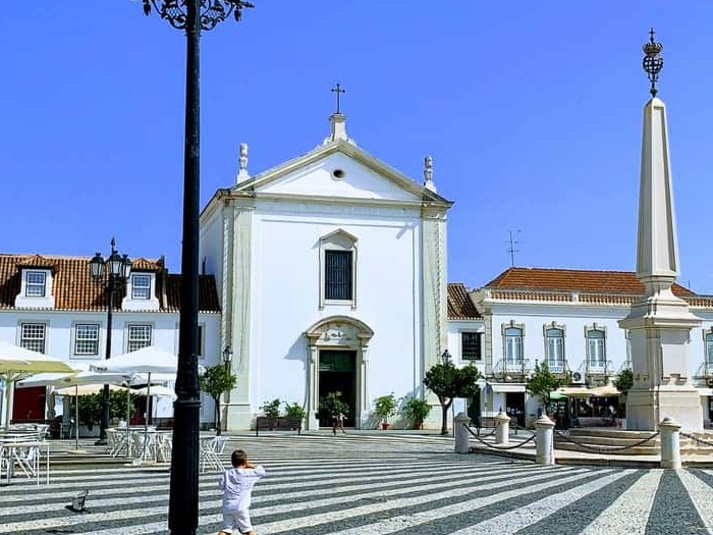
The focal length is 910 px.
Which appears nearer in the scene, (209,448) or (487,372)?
(209,448)

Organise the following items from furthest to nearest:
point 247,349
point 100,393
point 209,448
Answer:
point 247,349 → point 100,393 → point 209,448

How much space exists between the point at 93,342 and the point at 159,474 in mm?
25425

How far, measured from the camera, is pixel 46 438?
24996 mm

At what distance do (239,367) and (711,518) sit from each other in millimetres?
31521

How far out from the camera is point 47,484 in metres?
14.5

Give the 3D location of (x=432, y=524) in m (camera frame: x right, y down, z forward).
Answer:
(0.82, 2.78, 9.90)

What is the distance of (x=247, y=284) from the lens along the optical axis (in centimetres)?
4112

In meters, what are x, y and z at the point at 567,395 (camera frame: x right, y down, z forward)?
(10.19, 6.19, 43.99)

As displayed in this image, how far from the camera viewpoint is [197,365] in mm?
8303

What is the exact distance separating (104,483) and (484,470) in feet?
23.6

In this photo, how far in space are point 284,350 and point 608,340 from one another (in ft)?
59.2

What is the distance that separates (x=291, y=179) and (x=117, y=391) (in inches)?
516

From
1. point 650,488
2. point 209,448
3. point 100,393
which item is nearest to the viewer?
point 650,488

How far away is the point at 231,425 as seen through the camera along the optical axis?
39.9 m

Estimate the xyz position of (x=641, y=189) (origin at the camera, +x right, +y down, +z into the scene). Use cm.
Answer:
(694, -191, 2220)

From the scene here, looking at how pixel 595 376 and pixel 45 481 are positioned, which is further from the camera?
pixel 595 376

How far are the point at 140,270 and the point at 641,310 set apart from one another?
26.3 meters

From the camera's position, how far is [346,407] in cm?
4115

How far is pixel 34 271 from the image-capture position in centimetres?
4077

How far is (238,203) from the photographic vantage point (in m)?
41.6

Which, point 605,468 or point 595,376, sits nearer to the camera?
point 605,468

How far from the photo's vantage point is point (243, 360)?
40616mm
